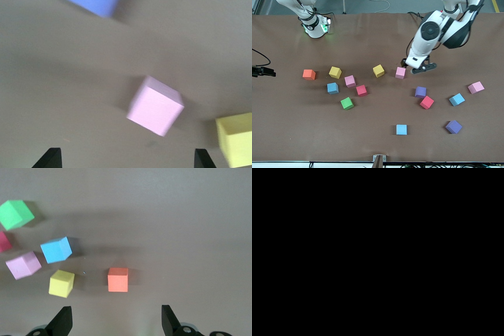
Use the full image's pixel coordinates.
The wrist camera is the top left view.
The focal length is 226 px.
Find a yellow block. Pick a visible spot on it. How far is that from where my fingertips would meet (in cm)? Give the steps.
Where the fingertips would meet: at (128, 161), depth ~ 16.4 cm
Yellow block: at (244, 139), depth ~ 34.2 cm
Ahead = object depth - fingertip depth = 34.2 - 16.4 = 17.8 cm
Right of the fingertips ~ 16.6 cm
Down from the fingertips ~ 3.5 cm
Straight-line distance = sqrt(ahead**2 + right**2 + down**2) = sqrt(17.8**2 + 16.6**2 + 3.5**2) = 24.6 cm
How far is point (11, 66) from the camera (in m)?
0.40
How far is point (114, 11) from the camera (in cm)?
36.4
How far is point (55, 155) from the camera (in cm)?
14.0
